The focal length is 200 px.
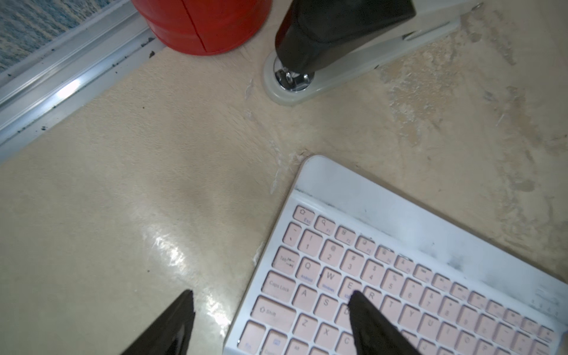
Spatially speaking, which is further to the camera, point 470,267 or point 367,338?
point 470,267

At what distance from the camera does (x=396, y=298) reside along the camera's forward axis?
0.490ft

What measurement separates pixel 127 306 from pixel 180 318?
96 mm

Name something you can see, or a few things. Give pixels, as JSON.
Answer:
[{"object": "grey-black stapler", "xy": [353, 46]}]

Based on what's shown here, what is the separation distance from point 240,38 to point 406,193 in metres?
0.157

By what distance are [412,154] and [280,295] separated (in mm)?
138

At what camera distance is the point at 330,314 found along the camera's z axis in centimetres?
14.5

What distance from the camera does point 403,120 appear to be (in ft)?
0.487

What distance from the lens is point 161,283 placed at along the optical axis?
0.137m

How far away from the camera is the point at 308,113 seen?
141 millimetres

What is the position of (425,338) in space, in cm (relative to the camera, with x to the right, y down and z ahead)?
(11.7, 12.1, 15.4)

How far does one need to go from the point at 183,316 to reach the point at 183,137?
0.323ft

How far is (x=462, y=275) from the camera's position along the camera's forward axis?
0.153 metres

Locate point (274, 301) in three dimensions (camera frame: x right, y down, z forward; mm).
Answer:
(0, 86, 140)

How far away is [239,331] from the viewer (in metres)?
0.139

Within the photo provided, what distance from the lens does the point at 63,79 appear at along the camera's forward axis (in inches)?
5.14

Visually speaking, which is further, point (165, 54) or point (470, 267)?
point (470, 267)

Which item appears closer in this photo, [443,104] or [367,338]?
[367,338]
